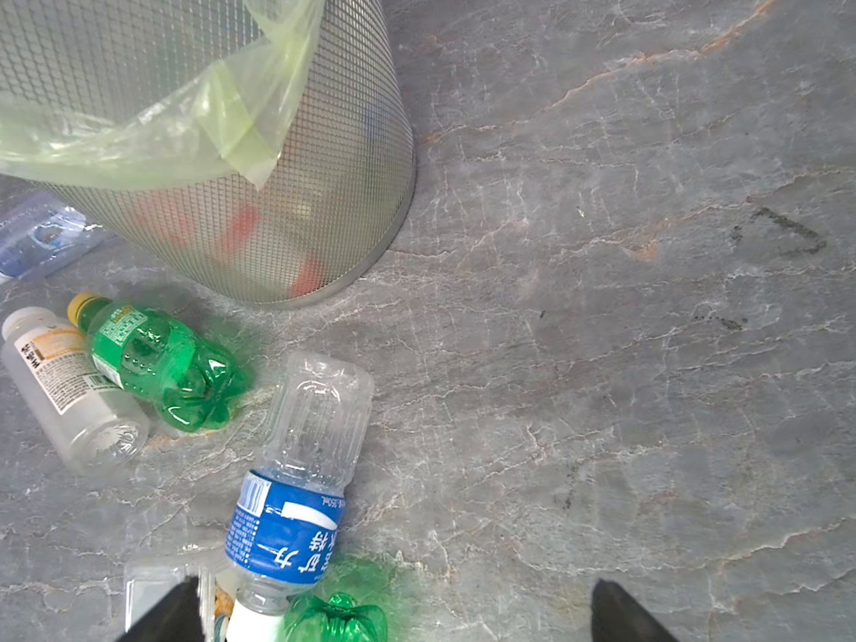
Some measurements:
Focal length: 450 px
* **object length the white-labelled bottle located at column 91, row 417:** 0.153 m
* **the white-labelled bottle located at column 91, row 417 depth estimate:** 0.317 m
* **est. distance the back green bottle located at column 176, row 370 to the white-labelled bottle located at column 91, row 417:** 0.075 m
